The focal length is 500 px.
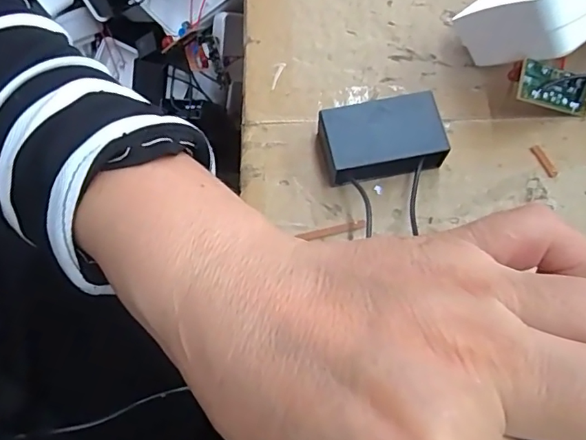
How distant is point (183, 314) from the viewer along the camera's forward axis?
0.465 ft

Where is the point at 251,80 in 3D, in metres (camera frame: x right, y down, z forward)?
(-0.019, -0.065, 0.236)

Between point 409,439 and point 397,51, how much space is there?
0.19 m

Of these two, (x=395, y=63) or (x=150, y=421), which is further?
(x=150, y=421)

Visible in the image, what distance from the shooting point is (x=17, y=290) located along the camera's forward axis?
361 millimetres

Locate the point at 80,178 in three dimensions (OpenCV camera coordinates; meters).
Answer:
(-0.071, -0.014, 0.167)

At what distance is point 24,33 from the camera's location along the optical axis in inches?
8.44

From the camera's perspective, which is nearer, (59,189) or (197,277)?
(197,277)

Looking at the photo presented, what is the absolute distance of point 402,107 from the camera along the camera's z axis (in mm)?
210

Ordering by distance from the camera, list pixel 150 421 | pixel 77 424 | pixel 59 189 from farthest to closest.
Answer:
pixel 150 421 → pixel 77 424 → pixel 59 189

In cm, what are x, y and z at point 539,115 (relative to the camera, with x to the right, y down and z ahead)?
(11.0, -4.7, 22.8)

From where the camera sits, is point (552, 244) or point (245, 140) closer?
point (552, 244)

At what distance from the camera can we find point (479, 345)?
11.1 centimetres

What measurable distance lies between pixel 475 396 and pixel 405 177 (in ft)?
0.41

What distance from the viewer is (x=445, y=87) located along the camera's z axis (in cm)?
23.5

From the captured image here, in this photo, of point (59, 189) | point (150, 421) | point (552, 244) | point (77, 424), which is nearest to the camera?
point (552, 244)

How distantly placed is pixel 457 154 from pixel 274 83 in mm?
89

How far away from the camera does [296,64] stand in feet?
0.79

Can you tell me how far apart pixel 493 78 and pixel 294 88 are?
0.09 meters

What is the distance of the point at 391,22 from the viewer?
0.807 ft

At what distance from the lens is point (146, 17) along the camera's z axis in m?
0.43

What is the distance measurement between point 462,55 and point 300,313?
0.17 metres

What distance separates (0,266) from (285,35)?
0.908 feet
